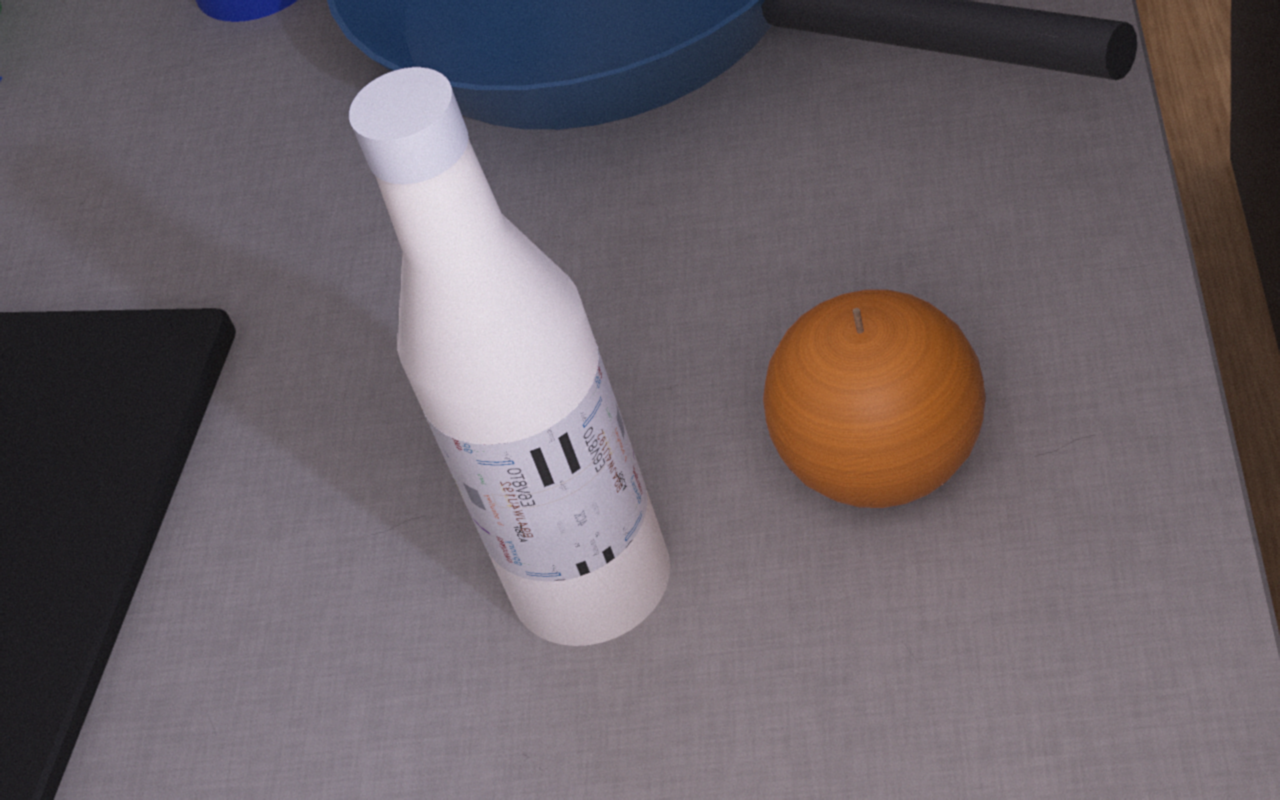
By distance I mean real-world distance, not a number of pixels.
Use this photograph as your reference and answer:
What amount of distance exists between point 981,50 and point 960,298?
99mm

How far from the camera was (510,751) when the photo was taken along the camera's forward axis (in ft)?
2.290

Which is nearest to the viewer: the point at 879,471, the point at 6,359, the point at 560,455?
the point at 560,455

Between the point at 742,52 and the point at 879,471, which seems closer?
the point at 879,471

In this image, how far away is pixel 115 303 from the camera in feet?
2.930

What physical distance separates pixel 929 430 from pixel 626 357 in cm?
16.2

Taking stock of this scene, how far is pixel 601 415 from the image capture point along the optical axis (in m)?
0.653

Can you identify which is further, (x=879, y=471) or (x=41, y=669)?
(x=41, y=669)

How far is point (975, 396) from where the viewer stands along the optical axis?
697 mm

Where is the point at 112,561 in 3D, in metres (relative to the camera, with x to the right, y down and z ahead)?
(-0.203, 0.062, 0.778)

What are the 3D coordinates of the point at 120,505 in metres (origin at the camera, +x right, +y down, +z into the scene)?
(-0.204, 0.041, 0.796)

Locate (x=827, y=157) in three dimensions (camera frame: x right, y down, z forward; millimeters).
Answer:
(79, -102, 856)

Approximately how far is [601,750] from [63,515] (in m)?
0.252

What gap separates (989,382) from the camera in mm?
758

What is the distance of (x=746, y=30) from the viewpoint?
2.892 ft

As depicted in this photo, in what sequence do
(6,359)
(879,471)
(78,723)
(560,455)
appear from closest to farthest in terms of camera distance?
(560,455)
(879,471)
(78,723)
(6,359)

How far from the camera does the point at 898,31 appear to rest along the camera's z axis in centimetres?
82.3

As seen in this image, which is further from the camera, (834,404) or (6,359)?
(6,359)

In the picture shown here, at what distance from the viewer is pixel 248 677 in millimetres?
743

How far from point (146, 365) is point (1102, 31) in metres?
0.408

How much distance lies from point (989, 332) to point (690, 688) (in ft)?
0.612

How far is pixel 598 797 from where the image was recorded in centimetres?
67.9

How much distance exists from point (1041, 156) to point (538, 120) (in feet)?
0.724
